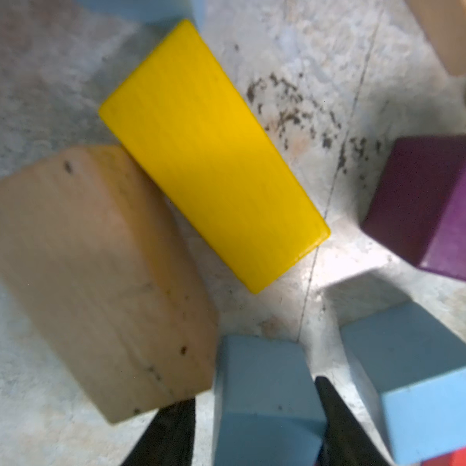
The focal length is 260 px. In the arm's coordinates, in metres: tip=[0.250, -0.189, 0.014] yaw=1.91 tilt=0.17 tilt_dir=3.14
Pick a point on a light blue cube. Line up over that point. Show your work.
Light blue cube: pixel (264, 374)
Where the gripper would land: (253, 385)
Gap right in the image: about 0.003 m
Gap up in the image: about 0.014 m
Image right, in the arm's axes = (cos(yaw), sin(yaw)) = (cos(1.91), sin(1.91)) = (-0.333, 0.943)
Image up, in the arm's axes = (-sin(yaw), cos(yaw)) = (-0.943, -0.333)
Move = gap right * image right + gap up * image up = 0.003 * (-0.333, 0.943) + 0.014 * (-0.943, -0.333) = (-0.014, -0.002) m
New position = tip + move = (0.250, -0.189) + (-0.014, -0.002) = (0.236, -0.191) m
Length of the move = sqrt((-0.014)^2 + (-0.002)^2) = 0.014 m
Lined up already (within 0.02 m)? 0.014 < 0.02, so yes
